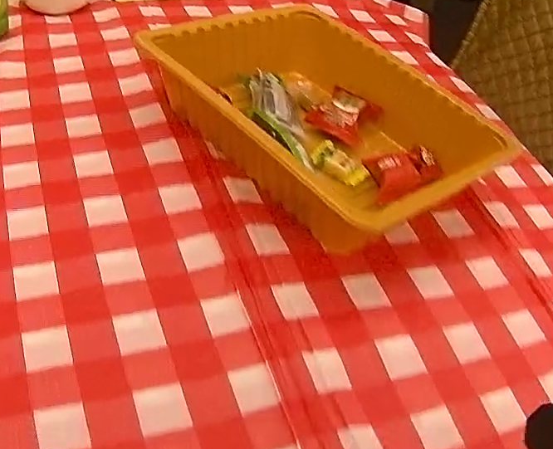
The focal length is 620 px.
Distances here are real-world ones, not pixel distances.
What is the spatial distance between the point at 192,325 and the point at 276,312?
0.180 ft

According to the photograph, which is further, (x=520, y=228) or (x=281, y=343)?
(x=520, y=228)

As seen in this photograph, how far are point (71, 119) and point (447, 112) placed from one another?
327mm

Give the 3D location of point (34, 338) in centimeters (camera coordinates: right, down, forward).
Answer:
(-14.4, 6.5, 34.5)

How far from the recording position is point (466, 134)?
0.524 m

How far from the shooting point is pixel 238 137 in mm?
459

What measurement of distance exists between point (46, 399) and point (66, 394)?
11mm

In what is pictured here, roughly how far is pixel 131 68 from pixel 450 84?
36.3 centimetres

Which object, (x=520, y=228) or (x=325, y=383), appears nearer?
(x=325, y=383)

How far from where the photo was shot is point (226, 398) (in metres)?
0.342

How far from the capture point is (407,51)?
745 mm

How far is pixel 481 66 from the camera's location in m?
1.138

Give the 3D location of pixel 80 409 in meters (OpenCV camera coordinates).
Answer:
(-0.108, 0.100, 0.318)

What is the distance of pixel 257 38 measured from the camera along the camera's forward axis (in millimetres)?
586

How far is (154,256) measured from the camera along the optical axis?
412 millimetres

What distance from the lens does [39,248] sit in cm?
39.9

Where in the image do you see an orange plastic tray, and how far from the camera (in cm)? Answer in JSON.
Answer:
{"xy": [456, 180], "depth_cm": 43.5}

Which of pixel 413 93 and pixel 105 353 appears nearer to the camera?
pixel 105 353

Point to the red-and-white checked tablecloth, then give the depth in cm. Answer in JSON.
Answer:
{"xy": [74, 288], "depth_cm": 38.0}
